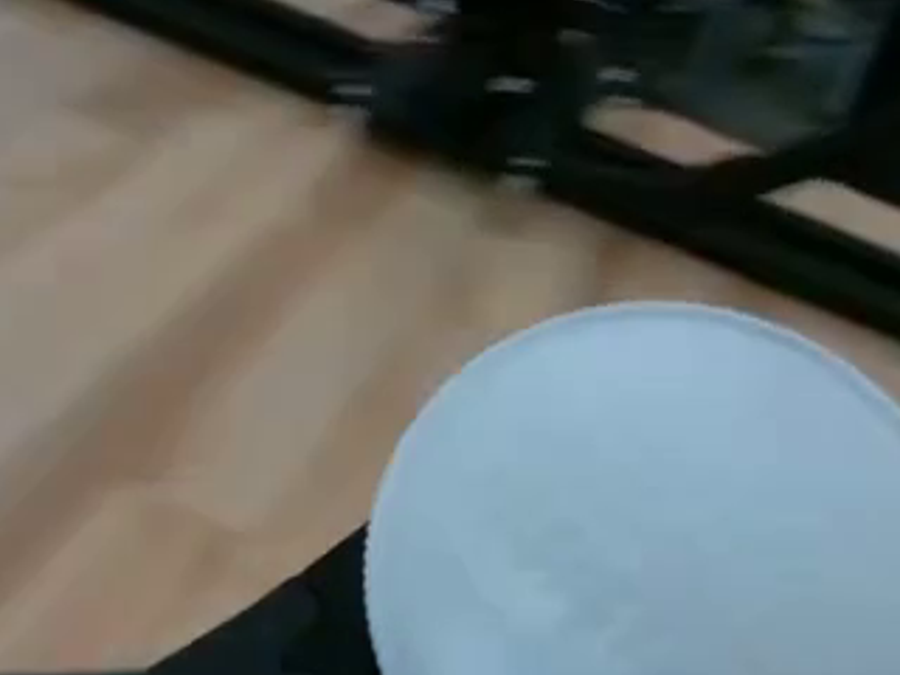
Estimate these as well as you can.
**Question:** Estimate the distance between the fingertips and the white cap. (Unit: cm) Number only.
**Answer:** 4.4

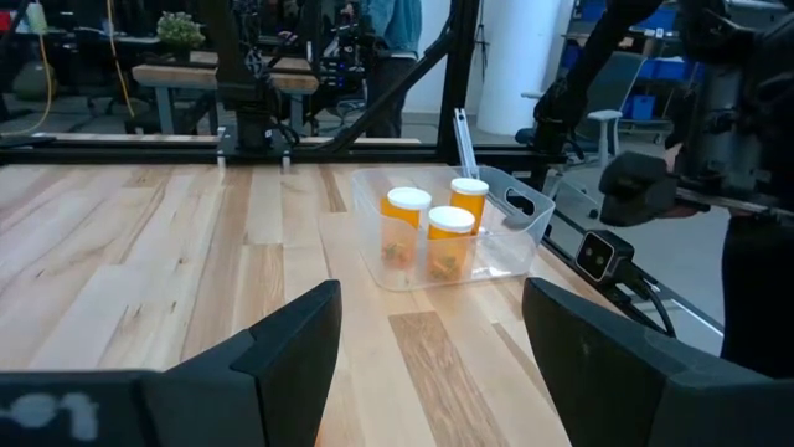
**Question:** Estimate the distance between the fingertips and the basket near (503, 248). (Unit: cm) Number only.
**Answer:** 31.9

